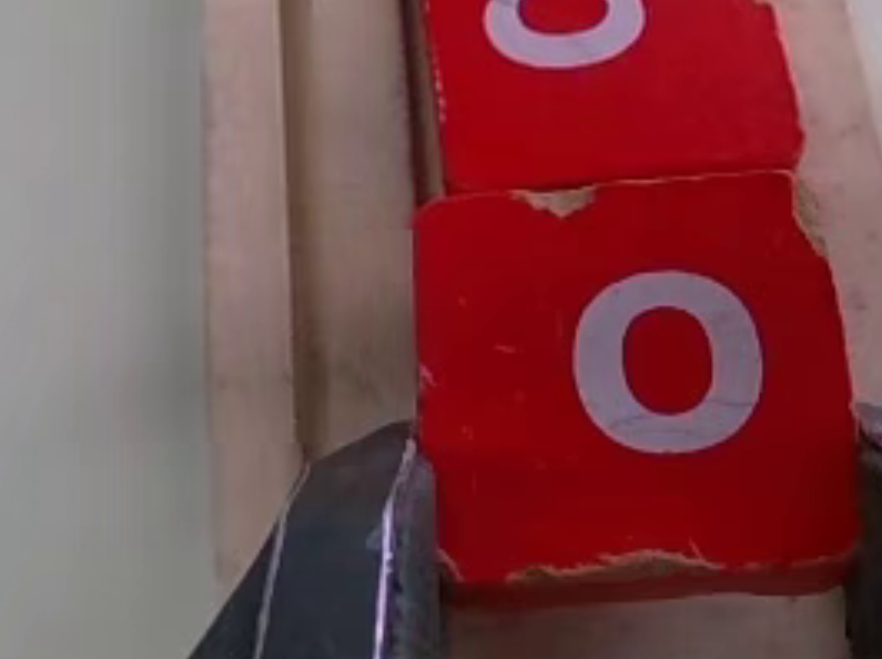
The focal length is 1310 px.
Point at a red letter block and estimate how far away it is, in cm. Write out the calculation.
Location: (640, 431)
Edges: (419, 396), (851, 379)
Size in pixels = √((851 - 419)² + (396 - 379)²) = 432 px
Physical size ≈ 3.0 cm
Distance = focal length × physical size / size in pixels = 1310 × 3.0 / 432 = 9.1 cm
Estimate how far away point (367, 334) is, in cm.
10.9
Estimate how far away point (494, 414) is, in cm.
9.1
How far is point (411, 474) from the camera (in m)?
0.088
